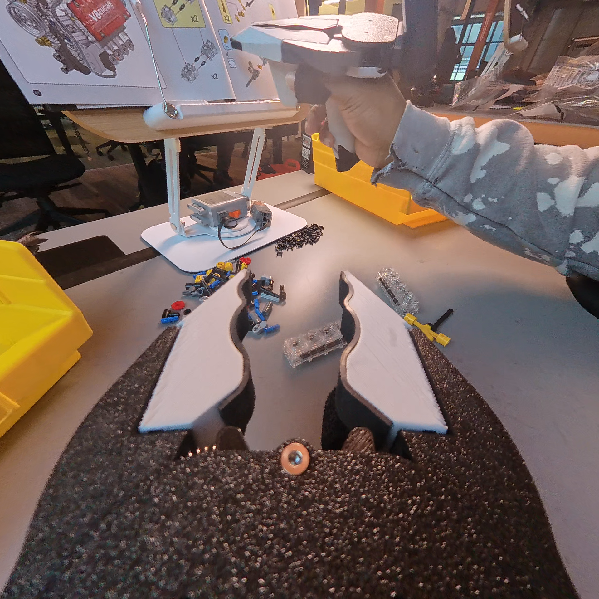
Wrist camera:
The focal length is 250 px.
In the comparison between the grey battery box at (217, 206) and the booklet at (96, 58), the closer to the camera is the booklet.
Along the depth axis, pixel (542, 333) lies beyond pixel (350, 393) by 18.5 cm.
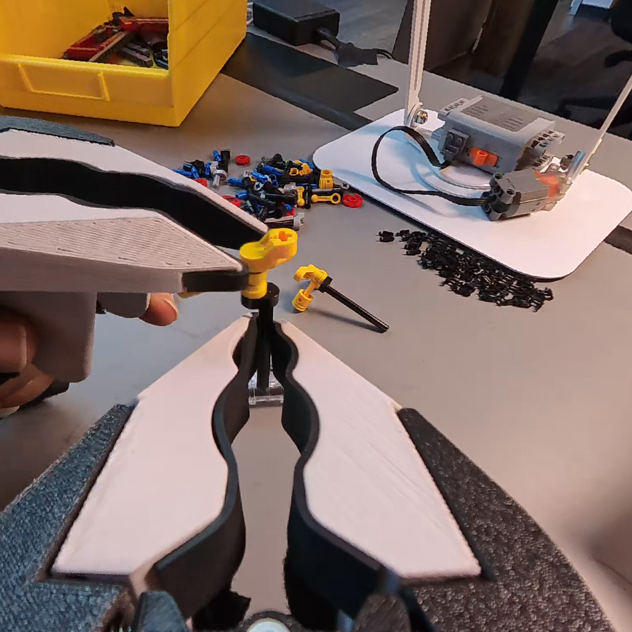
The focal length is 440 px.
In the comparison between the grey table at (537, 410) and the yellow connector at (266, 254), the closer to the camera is the yellow connector.
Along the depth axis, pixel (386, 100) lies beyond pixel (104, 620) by 45.4 cm.
